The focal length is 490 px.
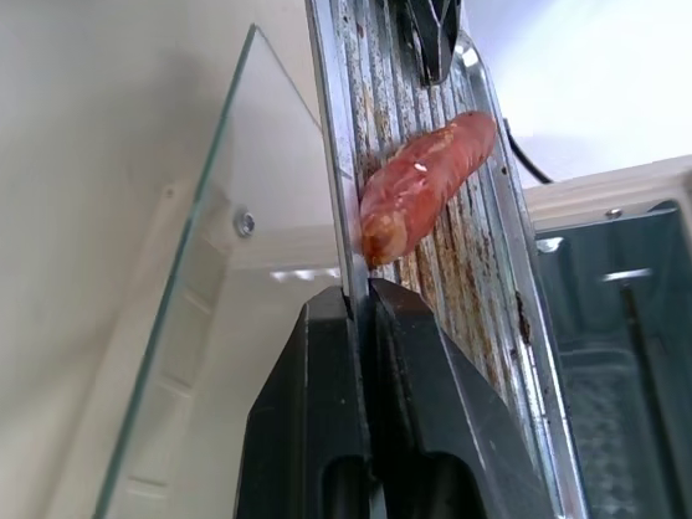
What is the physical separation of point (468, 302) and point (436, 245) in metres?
0.02

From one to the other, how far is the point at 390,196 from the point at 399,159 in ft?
0.06

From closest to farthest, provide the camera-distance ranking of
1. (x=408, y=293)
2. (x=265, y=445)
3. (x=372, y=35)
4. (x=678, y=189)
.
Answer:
(x=265, y=445) < (x=408, y=293) < (x=372, y=35) < (x=678, y=189)

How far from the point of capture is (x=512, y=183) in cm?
19.7

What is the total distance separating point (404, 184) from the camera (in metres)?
0.10

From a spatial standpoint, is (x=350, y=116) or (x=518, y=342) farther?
(x=518, y=342)

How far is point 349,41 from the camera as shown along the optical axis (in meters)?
0.12

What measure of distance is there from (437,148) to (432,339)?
6.6 centimetres

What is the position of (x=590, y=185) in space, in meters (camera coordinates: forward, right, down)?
(0.238, 0.117, -0.035)

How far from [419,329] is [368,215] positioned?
0.100 ft

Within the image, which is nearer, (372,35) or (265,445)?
(265,445)

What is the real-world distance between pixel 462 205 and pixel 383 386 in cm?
10.2

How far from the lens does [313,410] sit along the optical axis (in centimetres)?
6.1

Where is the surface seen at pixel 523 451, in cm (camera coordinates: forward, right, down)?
(6.1, 2.2, 2.4)

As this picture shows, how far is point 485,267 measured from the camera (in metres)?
0.17

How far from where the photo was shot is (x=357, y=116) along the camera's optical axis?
120 millimetres

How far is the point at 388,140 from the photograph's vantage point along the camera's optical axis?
0.438 feet

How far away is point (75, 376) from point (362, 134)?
120 millimetres

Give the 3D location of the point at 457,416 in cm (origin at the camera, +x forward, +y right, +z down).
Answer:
(6.2, 1.4, 2.0)

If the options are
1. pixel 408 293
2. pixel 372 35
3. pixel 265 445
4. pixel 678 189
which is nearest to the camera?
pixel 265 445

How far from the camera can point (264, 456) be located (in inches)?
2.33

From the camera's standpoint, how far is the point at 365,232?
0.10 metres

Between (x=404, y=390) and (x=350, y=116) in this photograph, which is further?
(x=350, y=116)
